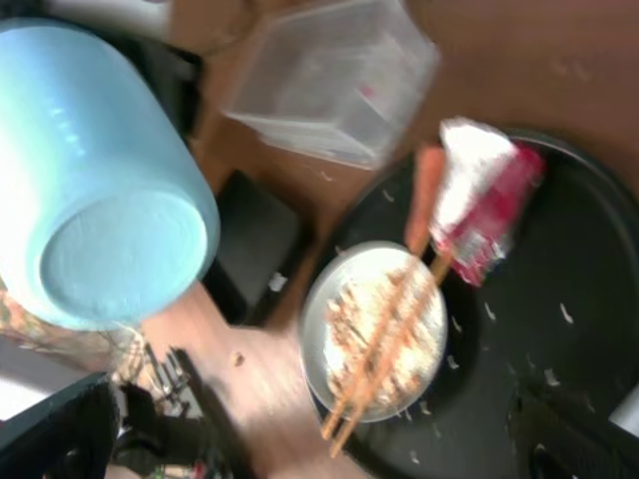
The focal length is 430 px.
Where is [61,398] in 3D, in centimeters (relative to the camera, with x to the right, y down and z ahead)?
(-4.7, 2.9, 7.7)

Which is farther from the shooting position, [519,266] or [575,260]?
[519,266]

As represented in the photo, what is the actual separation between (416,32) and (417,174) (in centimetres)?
18.7

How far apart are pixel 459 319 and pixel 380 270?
0.361ft

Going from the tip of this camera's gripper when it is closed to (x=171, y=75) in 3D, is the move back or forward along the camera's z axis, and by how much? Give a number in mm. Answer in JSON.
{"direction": "forward", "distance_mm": 115}

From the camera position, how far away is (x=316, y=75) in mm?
778

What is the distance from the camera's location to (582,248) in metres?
0.369

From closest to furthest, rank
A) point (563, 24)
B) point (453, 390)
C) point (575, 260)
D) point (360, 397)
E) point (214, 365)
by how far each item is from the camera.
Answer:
1. point (575, 260)
2. point (453, 390)
3. point (360, 397)
4. point (563, 24)
5. point (214, 365)

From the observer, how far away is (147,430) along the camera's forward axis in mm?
491

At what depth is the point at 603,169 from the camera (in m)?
0.366

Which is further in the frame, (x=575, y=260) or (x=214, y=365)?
(x=214, y=365)

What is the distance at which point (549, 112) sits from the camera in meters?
0.444

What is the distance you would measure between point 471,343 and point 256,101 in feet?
1.841

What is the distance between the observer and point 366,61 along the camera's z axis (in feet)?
1.673

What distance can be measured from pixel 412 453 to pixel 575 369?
0.532 ft

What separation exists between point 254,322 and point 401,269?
0.763ft

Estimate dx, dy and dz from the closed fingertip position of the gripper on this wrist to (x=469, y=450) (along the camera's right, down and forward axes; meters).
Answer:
(0.131, 0.145, 0.276)

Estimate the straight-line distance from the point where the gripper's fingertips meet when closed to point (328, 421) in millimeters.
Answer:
390

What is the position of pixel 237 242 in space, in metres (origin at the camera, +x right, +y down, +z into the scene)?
(-0.141, 0.006, 0.744)

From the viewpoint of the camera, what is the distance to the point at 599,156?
1.291 feet

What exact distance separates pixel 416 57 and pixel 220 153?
508 millimetres

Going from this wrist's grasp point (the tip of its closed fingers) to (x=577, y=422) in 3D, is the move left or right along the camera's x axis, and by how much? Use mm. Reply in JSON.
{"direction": "right", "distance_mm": 46}

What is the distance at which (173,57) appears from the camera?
8.64 inches

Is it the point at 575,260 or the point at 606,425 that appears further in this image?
the point at 575,260

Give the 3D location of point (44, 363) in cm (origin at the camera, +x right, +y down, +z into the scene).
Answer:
(-27.5, 12.4, 42.0)

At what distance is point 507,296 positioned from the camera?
39.8 cm

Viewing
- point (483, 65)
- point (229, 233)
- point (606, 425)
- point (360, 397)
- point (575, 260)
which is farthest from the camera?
point (229, 233)
